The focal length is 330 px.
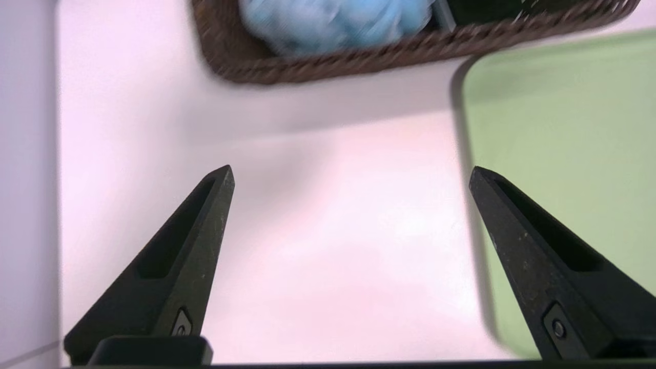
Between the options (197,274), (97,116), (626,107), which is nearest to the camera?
(197,274)

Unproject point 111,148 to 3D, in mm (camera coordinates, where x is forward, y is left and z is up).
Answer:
(359, 237, 42)

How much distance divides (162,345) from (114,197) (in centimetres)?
35.4

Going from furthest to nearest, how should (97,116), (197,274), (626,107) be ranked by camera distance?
1. (97,116)
2. (626,107)
3. (197,274)

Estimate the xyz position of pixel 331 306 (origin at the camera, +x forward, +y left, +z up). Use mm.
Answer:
(304, -4, -110)

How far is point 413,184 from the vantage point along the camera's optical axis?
30.6cm

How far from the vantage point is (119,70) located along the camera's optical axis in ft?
1.212

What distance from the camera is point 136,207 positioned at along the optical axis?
0.346 meters

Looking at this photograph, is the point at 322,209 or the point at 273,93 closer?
the point at 322,209

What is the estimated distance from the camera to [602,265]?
3.05 inches

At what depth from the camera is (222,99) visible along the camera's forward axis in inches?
13.61

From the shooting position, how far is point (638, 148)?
280 mm

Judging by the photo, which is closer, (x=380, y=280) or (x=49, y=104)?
(x=380, y=280)

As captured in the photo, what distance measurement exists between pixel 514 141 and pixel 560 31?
10.6cm

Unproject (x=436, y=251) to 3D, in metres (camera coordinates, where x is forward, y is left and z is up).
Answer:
(0.296, -0.098, -0.058)

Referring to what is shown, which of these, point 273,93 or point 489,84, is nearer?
point 489,84

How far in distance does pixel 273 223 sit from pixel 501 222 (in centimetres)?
24.5

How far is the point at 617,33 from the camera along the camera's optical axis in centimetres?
29.2

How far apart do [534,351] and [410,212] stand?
153 millimetres

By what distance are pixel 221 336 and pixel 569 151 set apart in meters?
0.361

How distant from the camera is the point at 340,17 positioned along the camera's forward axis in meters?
0.231

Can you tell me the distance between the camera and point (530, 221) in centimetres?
9.5
